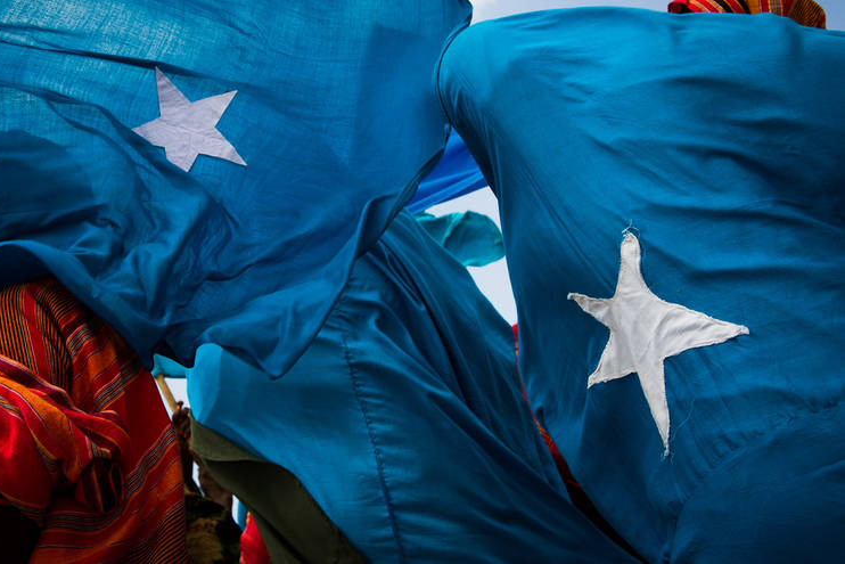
How wide must the gripper open to fit around the white five-pointed star at x=647, y=333?
about 0.26m
Estimate the camera's range to the white five-pointed star at x=647, y=333.
about 1.30m
